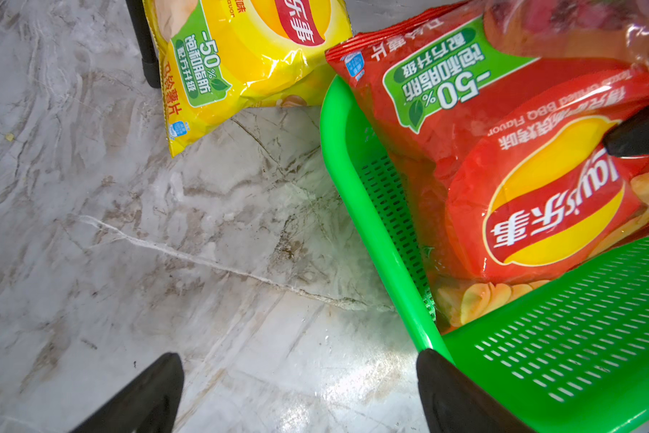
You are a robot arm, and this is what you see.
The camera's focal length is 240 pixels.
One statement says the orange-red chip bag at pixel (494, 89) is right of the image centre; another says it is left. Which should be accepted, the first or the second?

the first

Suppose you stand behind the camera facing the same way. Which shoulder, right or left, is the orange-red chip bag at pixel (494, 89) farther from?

left

